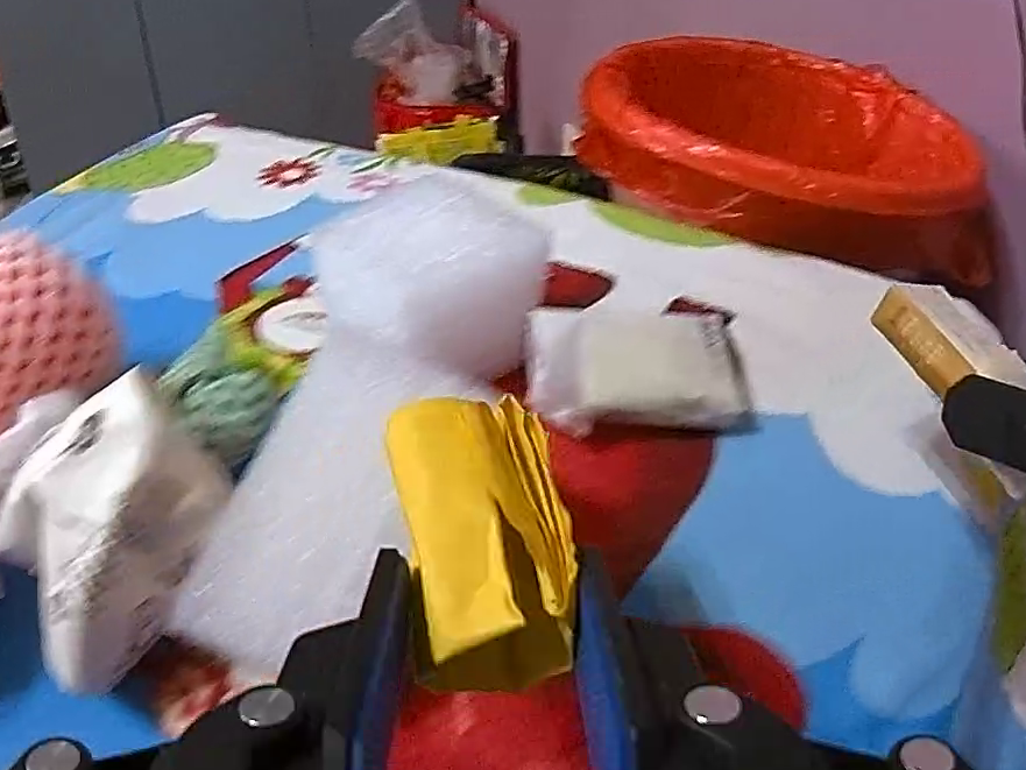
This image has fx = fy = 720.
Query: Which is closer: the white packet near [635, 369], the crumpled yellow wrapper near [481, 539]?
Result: the crumpled yellow wrapper
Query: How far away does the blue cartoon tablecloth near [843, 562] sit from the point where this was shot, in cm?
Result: 19.0 centimetres
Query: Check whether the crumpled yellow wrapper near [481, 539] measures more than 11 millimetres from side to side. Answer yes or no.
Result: yes
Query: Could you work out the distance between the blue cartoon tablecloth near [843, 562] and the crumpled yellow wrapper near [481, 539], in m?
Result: 0.134 metres
